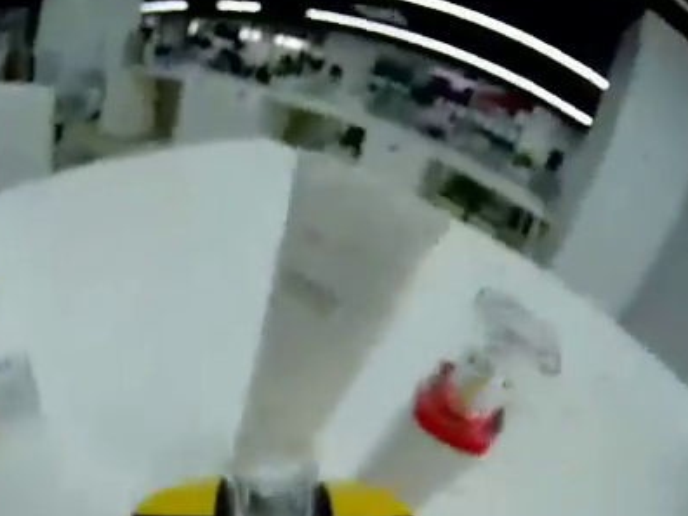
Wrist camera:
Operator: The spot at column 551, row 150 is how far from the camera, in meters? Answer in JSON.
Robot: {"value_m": 4.00}
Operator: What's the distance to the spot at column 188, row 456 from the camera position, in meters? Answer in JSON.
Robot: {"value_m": 0.19}
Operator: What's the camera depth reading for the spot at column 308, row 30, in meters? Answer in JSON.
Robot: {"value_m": 4.24}
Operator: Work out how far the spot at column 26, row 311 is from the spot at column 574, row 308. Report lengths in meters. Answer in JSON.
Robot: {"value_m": 0.95}
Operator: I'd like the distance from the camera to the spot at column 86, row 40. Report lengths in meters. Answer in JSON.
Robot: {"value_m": 2.71}
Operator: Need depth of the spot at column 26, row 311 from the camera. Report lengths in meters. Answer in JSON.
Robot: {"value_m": 0.23}
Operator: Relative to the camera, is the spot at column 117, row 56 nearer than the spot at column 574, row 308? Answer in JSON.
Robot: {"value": false}
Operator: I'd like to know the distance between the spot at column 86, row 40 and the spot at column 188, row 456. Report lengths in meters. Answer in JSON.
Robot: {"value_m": 4.38}
